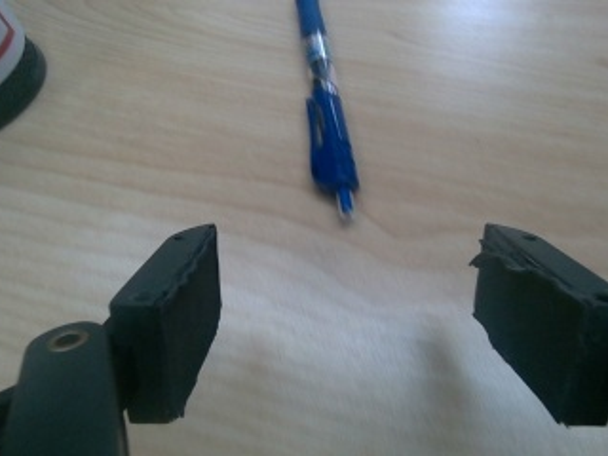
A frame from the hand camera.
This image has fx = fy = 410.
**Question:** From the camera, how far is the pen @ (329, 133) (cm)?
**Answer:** 15.3 cm

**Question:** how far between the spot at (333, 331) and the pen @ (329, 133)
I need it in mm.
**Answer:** 72 mm

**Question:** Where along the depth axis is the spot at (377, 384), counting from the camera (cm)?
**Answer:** 11.7 cm

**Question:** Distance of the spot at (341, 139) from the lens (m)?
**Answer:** 0.151 m

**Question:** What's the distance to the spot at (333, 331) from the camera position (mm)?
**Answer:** 126 mm

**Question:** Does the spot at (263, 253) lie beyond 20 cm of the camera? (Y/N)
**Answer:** N

